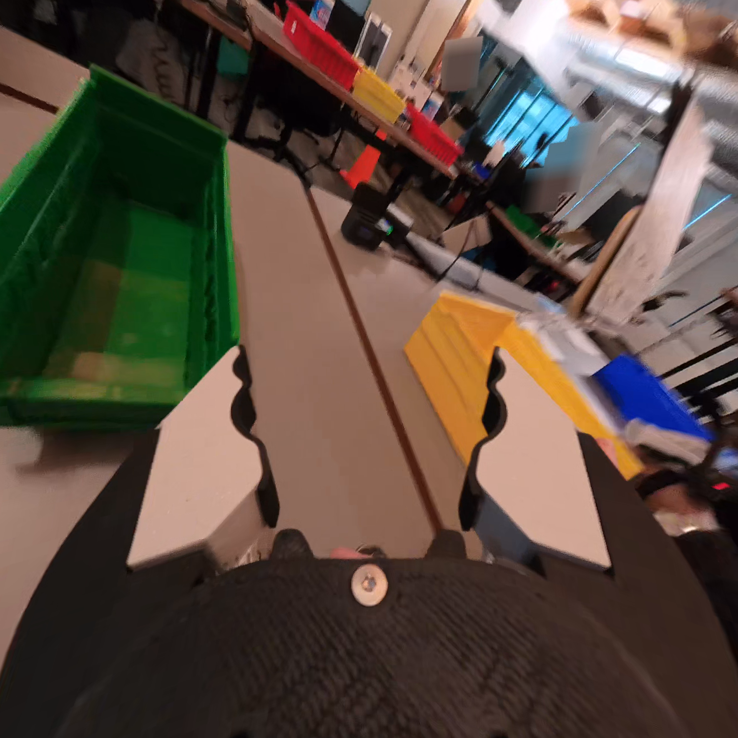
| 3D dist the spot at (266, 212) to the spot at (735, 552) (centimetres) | 81 |
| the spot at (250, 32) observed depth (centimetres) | 123 |
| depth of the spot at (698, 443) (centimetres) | 52 |
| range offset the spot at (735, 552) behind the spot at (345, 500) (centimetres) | 15 |
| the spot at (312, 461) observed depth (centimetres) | 26 |
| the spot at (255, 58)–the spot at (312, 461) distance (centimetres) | 187 |
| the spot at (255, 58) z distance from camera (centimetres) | 136 |
